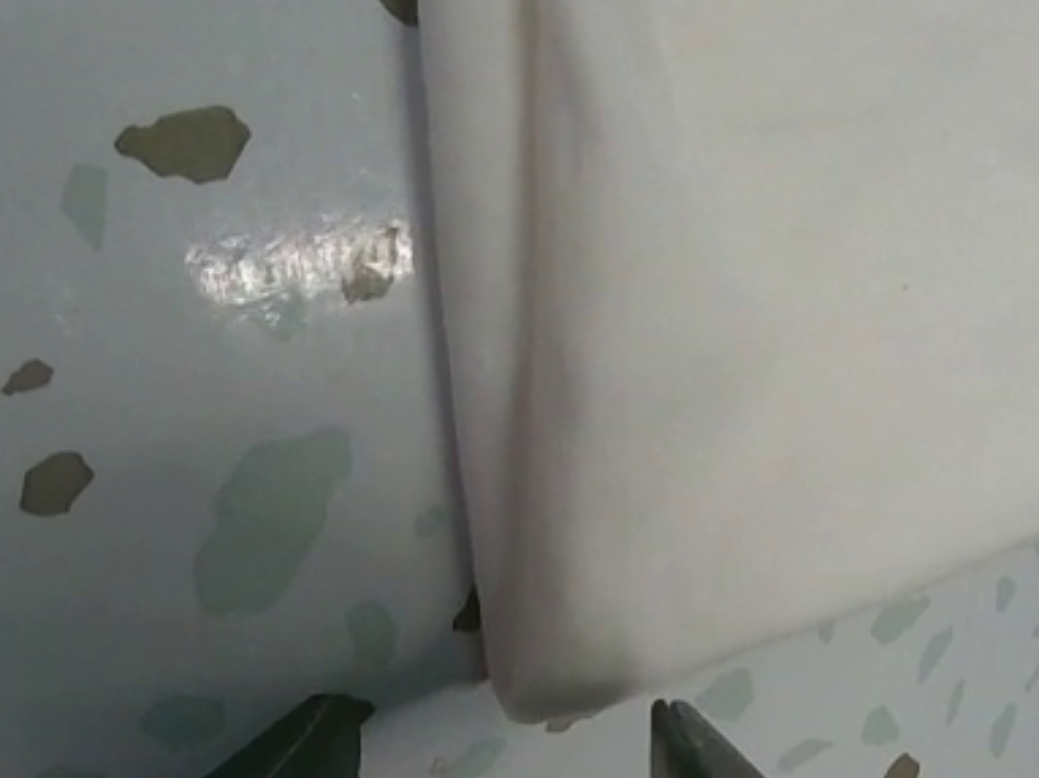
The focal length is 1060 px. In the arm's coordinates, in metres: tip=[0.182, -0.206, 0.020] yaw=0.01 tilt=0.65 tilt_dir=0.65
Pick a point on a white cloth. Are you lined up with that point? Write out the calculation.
White cloth: at (899, 220)
Spot straight below the gripper: (477, 691)
Gap right in the image ≈ 0.075 m
Gap up in the image ≈ 0.060 m
Image right, in the arm's axes = (cos(yaw), sin(yaw)) = (cos(0.01), sin(0.01)) = (1.000, 0.010)
Image up, in the arm's axes = (-sin(yaw), cos(yaw)) = (-0.010, 1.000)
Move = gap right × image right + gap up × image up = 0.075 × (1.000, 0.010) + 0.060 × (-0.010, 1.000) = (0.074, 0.061) m
Target = tip + move = (0.182, -0.206) + (0.074, 0.061) = (0.256, -0.145) m
Distance to move = √(0.074² + 0.061²) = 0.096 m
Lined up (within 0.02 m)? 0.096 ≥ 0.02, so no
